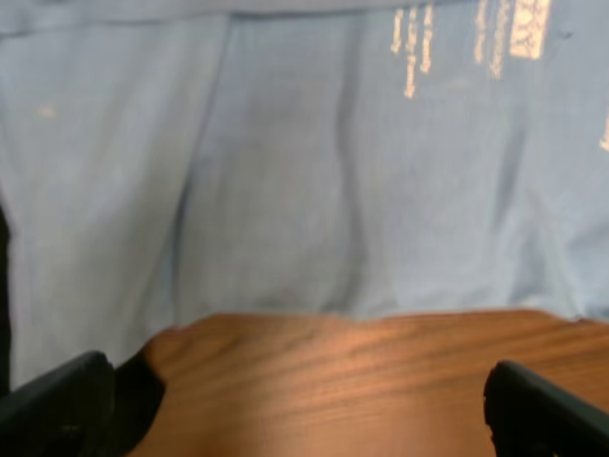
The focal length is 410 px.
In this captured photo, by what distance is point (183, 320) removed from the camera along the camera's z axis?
0.868 ft

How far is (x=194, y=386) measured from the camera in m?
0.278

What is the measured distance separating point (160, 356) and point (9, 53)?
0.640 ft

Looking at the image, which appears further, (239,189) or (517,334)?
(517,334)

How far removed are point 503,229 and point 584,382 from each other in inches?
5.21

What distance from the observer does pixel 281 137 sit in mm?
237

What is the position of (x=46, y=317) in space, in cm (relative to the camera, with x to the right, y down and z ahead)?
(-15.2, 5.3, 23.9)

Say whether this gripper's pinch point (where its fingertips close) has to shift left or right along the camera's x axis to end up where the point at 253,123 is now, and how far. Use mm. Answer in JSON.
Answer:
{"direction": "left", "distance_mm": 28}

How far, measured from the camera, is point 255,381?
278 millimetres

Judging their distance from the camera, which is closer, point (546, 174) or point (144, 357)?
point (546, 174)

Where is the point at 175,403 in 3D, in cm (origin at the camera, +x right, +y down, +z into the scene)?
(-8.8, 12.0, 28.1)

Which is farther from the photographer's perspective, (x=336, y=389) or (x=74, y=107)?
(x=336, y=389)

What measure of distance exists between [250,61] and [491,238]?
177 mm

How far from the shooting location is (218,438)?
0.289 metres

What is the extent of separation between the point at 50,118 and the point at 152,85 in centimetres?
5.9

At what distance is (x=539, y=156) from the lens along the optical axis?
242 mm

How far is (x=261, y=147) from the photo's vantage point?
238 millimetres

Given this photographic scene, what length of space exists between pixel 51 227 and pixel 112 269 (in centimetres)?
4.1

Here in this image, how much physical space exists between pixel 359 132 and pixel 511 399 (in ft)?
0.581

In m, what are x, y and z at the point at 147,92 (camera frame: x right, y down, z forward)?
(-0.087, -0.076, 0.229)

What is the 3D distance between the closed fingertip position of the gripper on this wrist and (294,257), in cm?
16.1

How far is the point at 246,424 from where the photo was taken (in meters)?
0.287

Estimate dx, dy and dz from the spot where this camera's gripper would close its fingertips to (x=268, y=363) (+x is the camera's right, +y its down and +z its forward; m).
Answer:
(-0.023, 0.056, 0.179)

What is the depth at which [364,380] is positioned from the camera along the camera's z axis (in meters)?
0.279

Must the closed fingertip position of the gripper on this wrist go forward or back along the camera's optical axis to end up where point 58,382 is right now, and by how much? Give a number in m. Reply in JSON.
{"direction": "back", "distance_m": 0.020}
